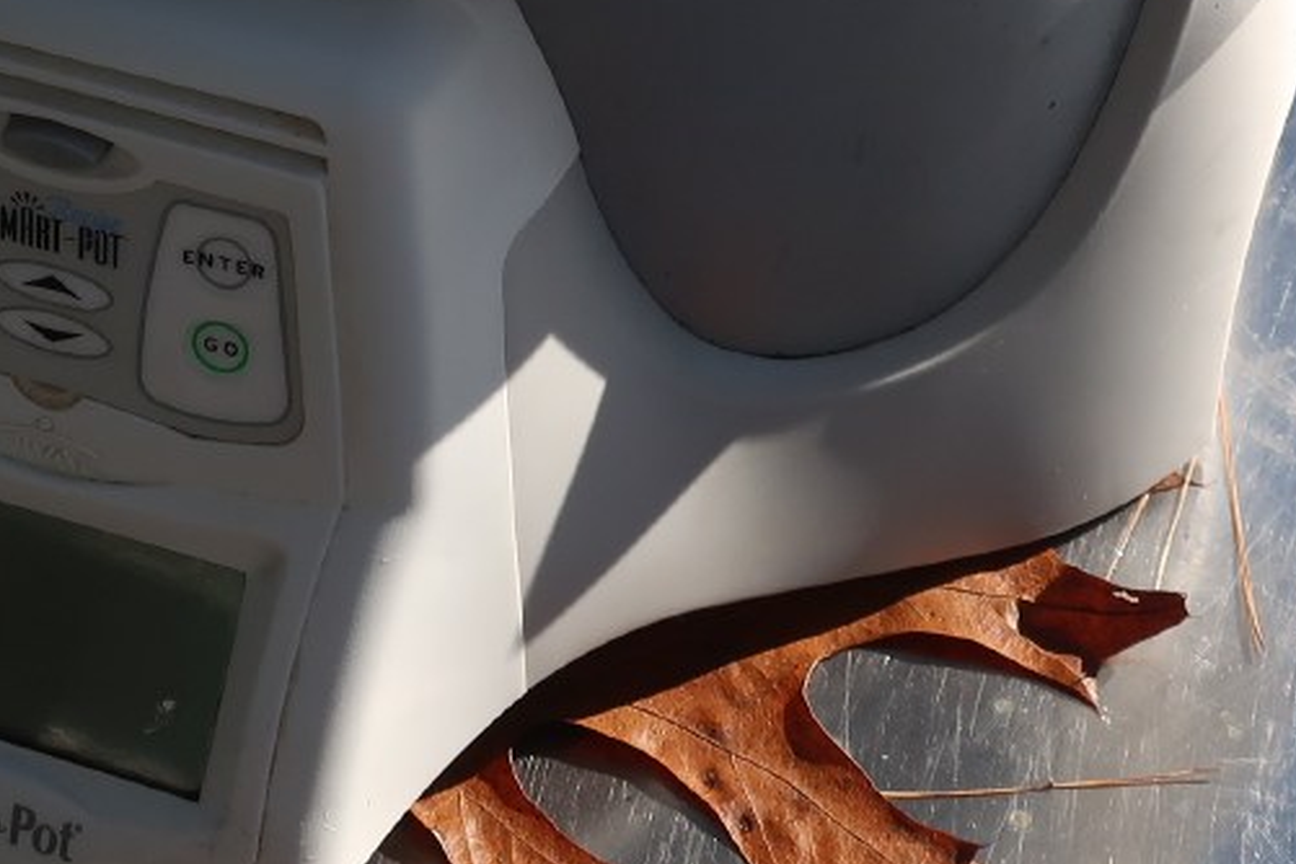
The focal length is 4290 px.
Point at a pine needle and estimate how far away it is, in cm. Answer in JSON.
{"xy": [1048, 787], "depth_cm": 69.5}
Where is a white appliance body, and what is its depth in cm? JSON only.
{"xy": [366, 337], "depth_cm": 60.9}
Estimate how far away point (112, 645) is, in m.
0.64
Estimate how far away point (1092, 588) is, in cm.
72.4
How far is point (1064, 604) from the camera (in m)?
0.72
